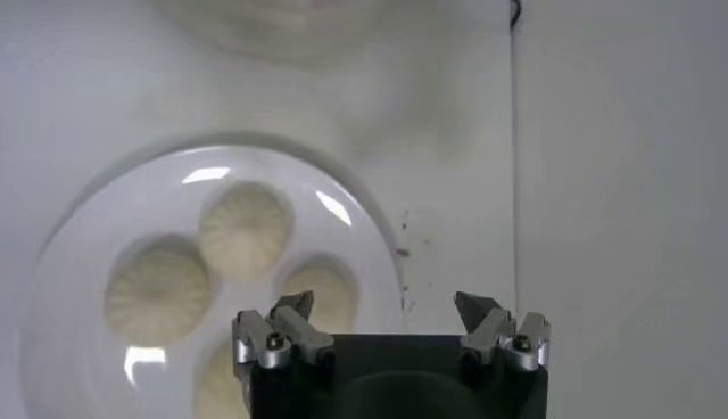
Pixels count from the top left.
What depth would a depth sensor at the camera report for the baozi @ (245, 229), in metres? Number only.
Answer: 0.346
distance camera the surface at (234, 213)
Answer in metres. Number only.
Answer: 0.345
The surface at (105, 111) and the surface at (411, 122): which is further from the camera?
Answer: surface at (411, 122)
